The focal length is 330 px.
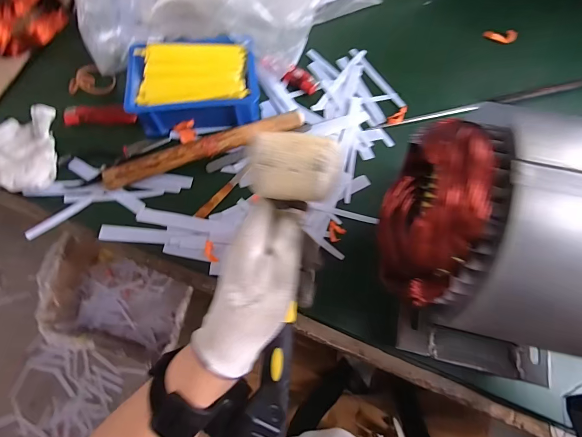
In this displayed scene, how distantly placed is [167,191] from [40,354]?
1.06 m

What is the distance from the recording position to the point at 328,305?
34.3cm

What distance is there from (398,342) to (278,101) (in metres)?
0.31

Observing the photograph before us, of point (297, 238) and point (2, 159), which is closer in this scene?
point (297, 238)

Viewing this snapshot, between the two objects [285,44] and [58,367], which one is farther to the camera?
[58,367]

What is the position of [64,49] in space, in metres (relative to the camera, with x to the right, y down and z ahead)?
(-0.339, -0.252, 0.476)

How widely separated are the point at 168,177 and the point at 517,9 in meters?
0.54

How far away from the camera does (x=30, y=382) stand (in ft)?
3.33

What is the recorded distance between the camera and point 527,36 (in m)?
0.47

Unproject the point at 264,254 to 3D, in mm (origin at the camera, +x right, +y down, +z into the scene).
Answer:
(-18, 24, 226)

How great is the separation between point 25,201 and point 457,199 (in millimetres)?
449

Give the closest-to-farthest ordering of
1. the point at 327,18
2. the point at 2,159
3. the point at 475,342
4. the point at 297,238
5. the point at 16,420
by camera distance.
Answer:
1. the point at 297,238
2. the point at 475,342
3. the point at 2,159
4. the point at 327,18
5. the point at 16,420

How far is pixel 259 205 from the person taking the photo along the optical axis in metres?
0.25

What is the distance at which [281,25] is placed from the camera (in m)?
0.42

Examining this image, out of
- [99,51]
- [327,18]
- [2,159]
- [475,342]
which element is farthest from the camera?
[327,18]

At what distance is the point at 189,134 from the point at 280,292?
0.858 feet

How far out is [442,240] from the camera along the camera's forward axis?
0.615ft

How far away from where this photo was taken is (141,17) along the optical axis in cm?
41.2

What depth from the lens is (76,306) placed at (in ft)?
3.05

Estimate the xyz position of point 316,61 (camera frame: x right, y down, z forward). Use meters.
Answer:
(0.034, -0.212, 0.443)

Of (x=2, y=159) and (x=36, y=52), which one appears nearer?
(x=2, y=159)

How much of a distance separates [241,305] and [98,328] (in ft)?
2.97

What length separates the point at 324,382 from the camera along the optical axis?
540 mm
